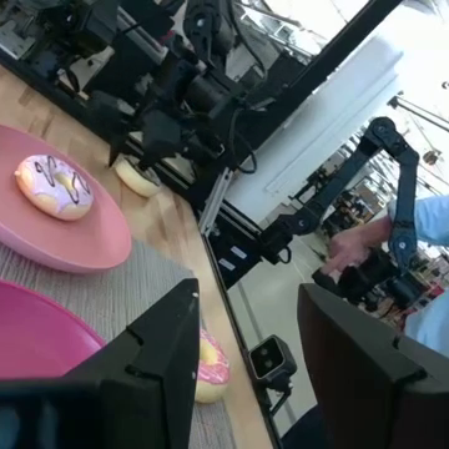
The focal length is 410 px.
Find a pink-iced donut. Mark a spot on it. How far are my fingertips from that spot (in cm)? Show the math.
Where the fingertips would meet: at (255, 298), depth: about 11.0 cm
Pink-iced donut: at (55, 187), depth: about 37.7 cm
Ahead = object depth - fingertip depth = 37.7 - 11.0 = 26.7 cm
Right of the fingertips: about -16.2 cm
Down from the fingertips: about -5.7 cm
Total distance = sqrt(ahead^2 + right^2 + down^2) = sqrt(26.7^2 + (-16.2)^2 + (-5.7)^2) = 31.7 cm
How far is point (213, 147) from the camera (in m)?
0.832
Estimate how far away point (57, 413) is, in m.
0.035
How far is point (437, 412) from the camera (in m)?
0.054
